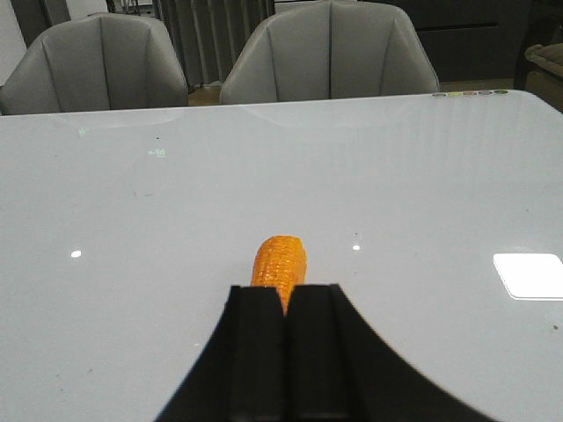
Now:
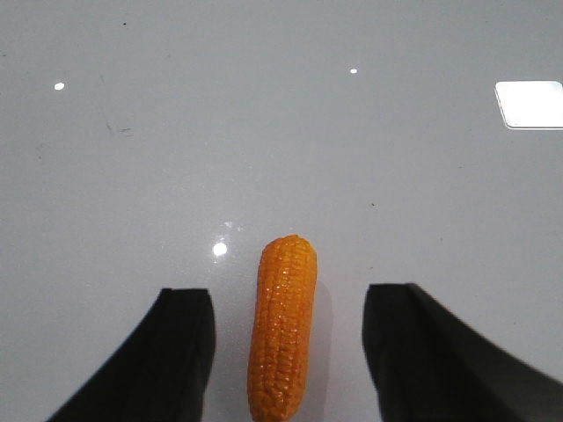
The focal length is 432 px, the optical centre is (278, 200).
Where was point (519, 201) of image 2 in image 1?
[484, 229]
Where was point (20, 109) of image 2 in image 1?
[62, 185]
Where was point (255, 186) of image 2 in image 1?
[255, 225]
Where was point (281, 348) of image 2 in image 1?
hidden
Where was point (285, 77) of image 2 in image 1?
[284, 163]
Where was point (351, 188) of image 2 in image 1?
[338, 224]
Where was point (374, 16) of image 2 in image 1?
[356, 130]
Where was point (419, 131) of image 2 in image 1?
[395, 190]
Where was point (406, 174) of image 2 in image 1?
[386, 215]
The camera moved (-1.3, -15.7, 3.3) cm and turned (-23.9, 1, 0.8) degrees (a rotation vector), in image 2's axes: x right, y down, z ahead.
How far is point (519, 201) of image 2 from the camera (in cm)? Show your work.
Match in image 1: (484, 229)
Lens distortion: small
With the camera's turn undone = (484, 229) rotated by (23.9, -1, -0.8) degrees = (487, 40)
Shift in y = 40 - 201 = -161 px
Pixels from centre = 40 - 200 = -160 px
Depth = (focal length * move down - pixels from centre * move ahead) / shift = (432 * (-15.7) - (-160) * 3.3) / (-161) = (-6782.4 - (-528)) / (-161) = -6254.4 / (-161) = 38.8 cm
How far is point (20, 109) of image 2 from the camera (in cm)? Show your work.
Match in image 1: (62, 185)
Lens distortion: small
With the camera's turn undone = (62, 185) rotated by (23.9, -1, -0.8) degrees = (26, -7)
Shift in y = -7 - 109 = -116 px
Pixels from centre = -7 - 200 = -207 px
Depth = (focal length * move down - pixels from centre * move ahead) / shift = (432 * (-15.7) - (-207) * 3.3) / (-116) = (-6782.4 - (-683.1)) / (-116) = -6099.3 / (-116) = 52.6 cm
